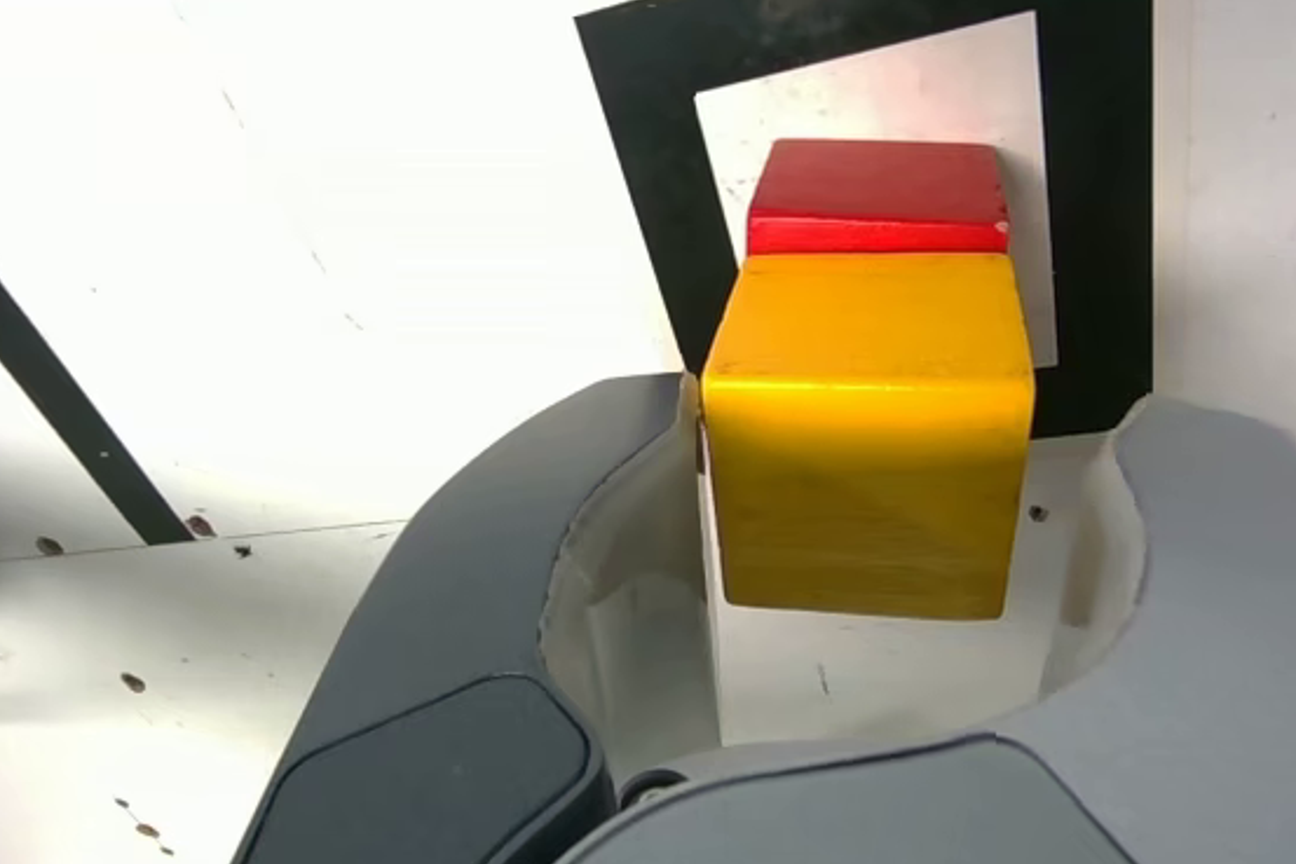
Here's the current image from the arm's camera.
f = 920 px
Which is nearer the left edge of the frame, the yellow cube at column 870, row 378 or the black strip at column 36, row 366?
=> The black strip
Measuring horizontal pixel position from the image's left edge, is the yellow cube at column 870, row 378 nearer to that edge than the black strip?
=> No
With one ping from a sonar on the camera, would it pick up the echo off the black strip before the one off the yellow cube at column 870, row 378?
=> No
If the yellow cube at column 870, row 378 and the black strip swapped places, would the yellow cube at column 870, row 378 end up closer to the camera than it is now?
=> No
